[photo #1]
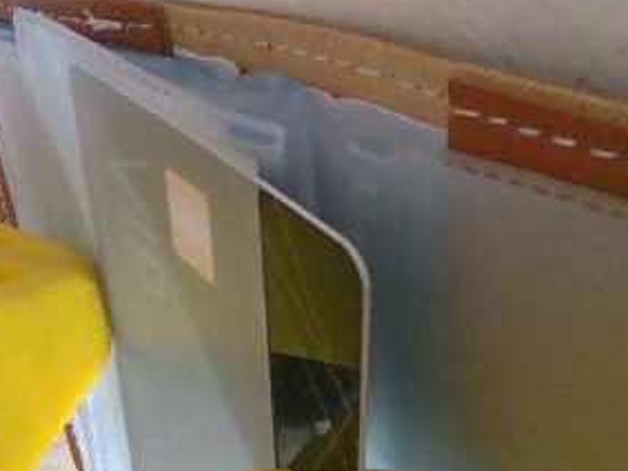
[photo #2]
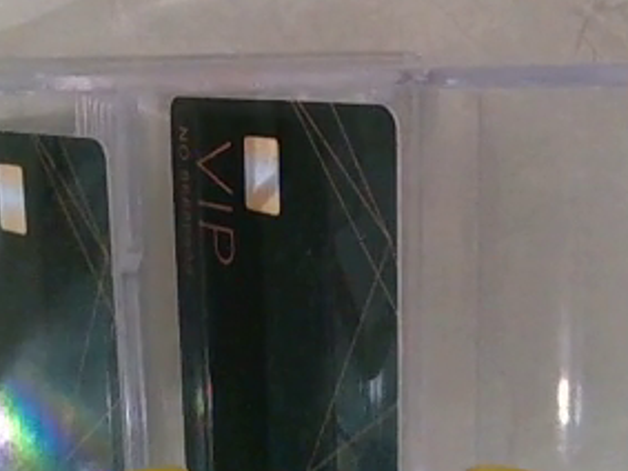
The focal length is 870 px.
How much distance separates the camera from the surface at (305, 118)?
11.3 cm
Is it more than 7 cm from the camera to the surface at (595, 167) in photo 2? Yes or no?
yes
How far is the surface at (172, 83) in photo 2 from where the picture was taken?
16.0 cm
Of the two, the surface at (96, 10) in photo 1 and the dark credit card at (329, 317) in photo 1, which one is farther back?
the surface at (96, 10) in photo 1
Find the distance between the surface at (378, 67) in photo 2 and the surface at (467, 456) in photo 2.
7.9 cm
